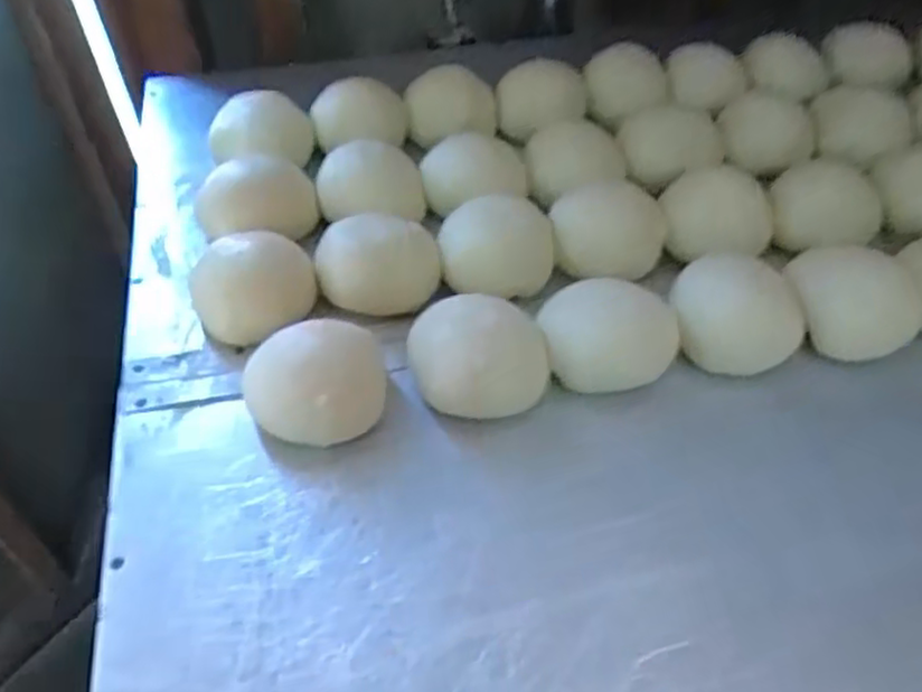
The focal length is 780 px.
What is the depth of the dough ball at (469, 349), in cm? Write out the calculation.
Opposite edges: (407, 357), (548, 357)
True size: about 9.7 cm
Size in pixels = 548 - 407 = 141 px
Distance = focal length * true size / size in pixels = 780 * 9.7 / 141 = 53.7 cm
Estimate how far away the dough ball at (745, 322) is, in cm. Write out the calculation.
Opposite edges: (670, 306), (799, 306)
True size: about 9.1 cm
Size in pixels = 799 - 670 = 129 px
Distance = focal length * true size / size in pixels = 780 * 9.1 / 129 = 55.0 cm
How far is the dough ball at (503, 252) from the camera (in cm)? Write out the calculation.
Opposite edges: (438, 246), (554, 246)
True size: about 8.9 cm
Size in pixels = 554 - 438 = 116 px
Distance = focal length * true size / size in pixels = 780 * 8.9 / 116 = 59.8 cm
